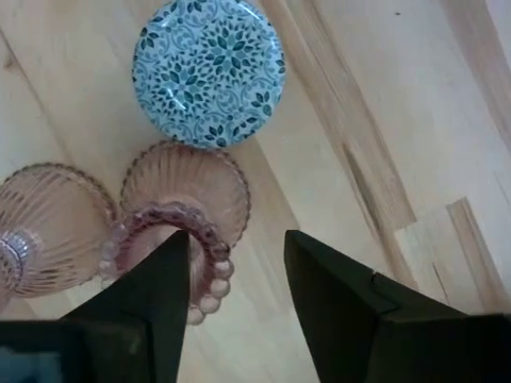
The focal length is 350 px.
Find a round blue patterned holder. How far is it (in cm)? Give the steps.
Location: (209, 69)
Opposite edges: (132, 73), (284, 73)
Apparent span = 284 - 132 = 152 px
Actual span ≈ 6.1 cm
Distance = focal length × actual span / apparent span = 350 × 6.1 / 152 = 14.0 cm
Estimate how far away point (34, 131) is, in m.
0.181
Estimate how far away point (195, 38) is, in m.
0.136
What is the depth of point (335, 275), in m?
0.075
